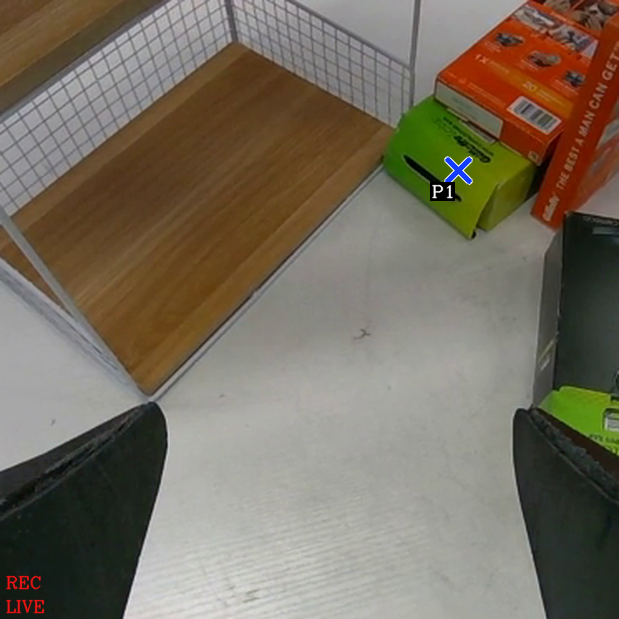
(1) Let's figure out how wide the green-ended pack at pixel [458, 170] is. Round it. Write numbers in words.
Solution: Six centimetres.
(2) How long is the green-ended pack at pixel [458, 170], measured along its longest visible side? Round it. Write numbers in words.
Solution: Eleven centimetres.
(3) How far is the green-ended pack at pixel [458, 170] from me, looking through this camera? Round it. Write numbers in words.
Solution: Forty-seven centimetres.
